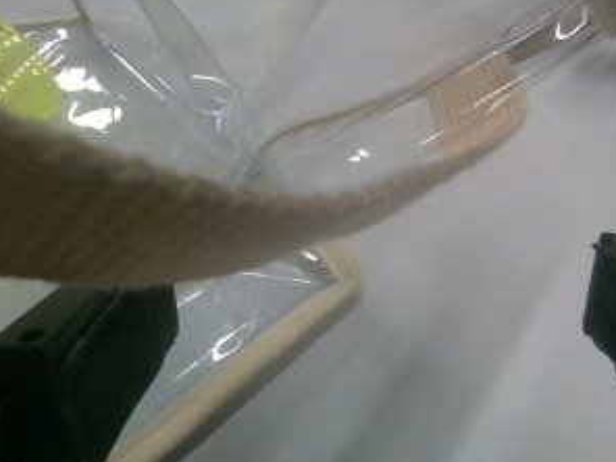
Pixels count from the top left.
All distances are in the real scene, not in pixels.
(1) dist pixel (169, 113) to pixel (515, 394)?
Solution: 8.1 inches.
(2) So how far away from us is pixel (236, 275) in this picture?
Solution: 6.9 inches.
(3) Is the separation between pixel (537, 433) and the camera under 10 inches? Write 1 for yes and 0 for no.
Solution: 1
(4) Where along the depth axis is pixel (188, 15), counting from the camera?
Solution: 12.0 inches.
